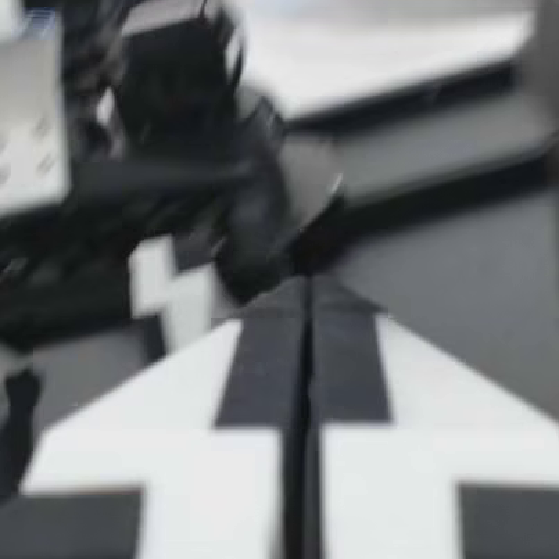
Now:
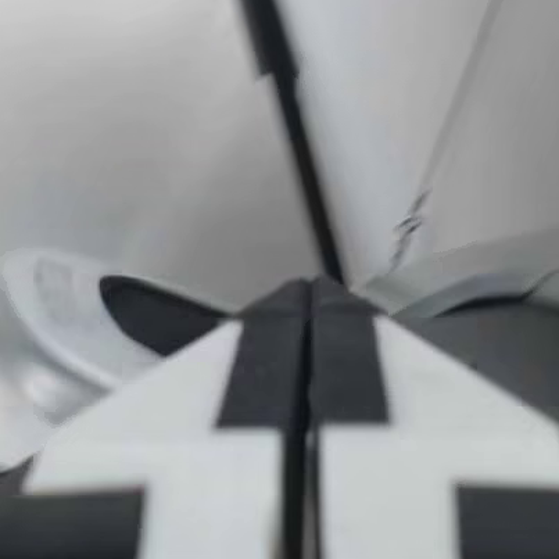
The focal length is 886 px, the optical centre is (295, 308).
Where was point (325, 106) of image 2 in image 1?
out of view
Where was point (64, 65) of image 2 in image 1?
out of view
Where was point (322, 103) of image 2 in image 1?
out of view
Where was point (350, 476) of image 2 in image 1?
moved
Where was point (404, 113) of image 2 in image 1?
out of view
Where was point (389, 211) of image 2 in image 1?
out of view
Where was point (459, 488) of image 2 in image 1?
on the gripper
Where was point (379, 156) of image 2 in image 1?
out of view
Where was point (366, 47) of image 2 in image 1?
out of view
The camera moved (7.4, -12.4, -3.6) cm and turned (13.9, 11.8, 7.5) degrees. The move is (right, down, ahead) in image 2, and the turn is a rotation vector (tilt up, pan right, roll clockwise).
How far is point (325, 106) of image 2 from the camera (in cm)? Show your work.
In image 1: out of view, so can't triangulate
Depth ≈ 71.4 cm
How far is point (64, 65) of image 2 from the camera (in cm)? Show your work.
In image 1: out of view, so can't triangulate
Depth ≈ 76.8 cm
